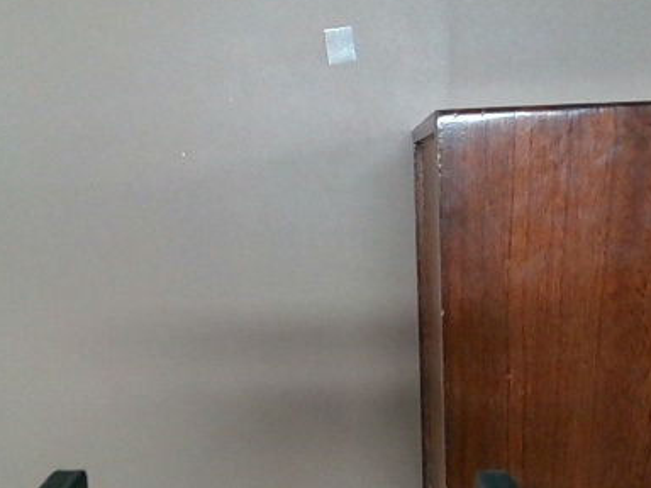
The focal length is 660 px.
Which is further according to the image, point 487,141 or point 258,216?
point 258,216

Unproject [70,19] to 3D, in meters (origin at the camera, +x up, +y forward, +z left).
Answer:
(0.196, 0.568, 0.222)

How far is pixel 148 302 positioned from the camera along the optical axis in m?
0.59

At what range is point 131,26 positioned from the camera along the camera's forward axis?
56.6 centimetres

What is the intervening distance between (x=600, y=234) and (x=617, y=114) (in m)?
0.07

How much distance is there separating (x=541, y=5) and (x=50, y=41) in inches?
16.67

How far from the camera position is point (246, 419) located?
602 mm

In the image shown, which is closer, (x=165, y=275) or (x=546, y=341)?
(x=546, y=341)

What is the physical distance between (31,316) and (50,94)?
202mm

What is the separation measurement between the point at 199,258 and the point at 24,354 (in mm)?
190

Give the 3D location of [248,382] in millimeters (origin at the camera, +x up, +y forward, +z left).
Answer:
(-125, 598, 70)

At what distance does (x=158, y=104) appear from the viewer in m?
0.57

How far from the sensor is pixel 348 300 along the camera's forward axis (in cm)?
58.3

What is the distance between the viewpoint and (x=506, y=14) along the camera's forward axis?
0.55m

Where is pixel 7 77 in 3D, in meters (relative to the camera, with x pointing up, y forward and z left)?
(0.148, 0.577, 0.282)

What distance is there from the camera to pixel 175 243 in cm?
58.6

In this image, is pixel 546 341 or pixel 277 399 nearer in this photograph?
pixel 546 341

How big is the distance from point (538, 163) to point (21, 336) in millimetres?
485

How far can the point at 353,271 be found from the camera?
580 millimetres

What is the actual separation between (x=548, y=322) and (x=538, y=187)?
77 millimetres

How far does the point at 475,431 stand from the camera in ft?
1.24
